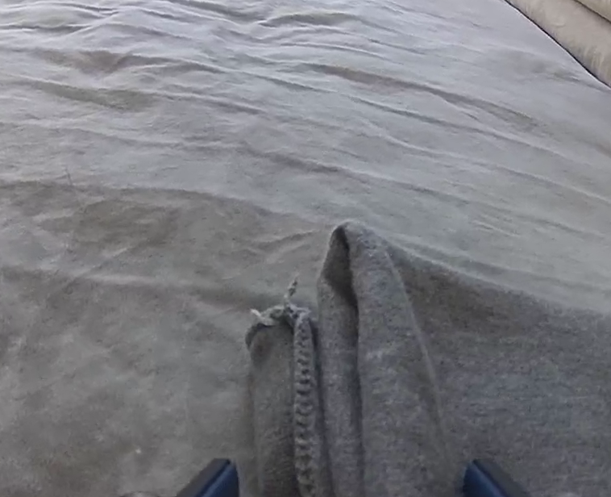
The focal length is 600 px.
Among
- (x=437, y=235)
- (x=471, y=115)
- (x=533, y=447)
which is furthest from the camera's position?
(x=471, y=115)

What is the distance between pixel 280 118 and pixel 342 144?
0.044 m

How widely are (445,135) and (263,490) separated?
325 mm

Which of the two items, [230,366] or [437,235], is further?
[437,235]

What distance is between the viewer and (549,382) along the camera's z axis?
0.188 m

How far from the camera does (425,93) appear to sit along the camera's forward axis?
0.483 metres

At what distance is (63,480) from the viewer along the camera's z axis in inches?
6.02

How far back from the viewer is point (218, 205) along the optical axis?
279mm

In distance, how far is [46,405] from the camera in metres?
0.172

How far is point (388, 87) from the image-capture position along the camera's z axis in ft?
1.567

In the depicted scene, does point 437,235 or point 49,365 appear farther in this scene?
point 437,235

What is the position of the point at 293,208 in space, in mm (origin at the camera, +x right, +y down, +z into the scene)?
(-6, -19, 292)

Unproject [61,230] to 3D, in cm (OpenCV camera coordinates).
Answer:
(-10.3, -1.0, 24.1)

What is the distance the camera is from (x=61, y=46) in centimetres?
40.6

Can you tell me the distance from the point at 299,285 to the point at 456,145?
0.217 metres

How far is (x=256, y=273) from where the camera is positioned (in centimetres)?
24.7

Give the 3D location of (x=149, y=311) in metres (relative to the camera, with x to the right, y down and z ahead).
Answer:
(-0.057, 0.022, 0.216)

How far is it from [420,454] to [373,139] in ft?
0.871

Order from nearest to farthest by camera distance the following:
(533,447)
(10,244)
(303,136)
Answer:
(533,447), (10,244), (303,136)

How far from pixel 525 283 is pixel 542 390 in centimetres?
11.3

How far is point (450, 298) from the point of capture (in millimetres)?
201

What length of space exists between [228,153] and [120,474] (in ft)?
0.653

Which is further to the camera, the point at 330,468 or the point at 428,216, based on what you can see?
the point at 428,216
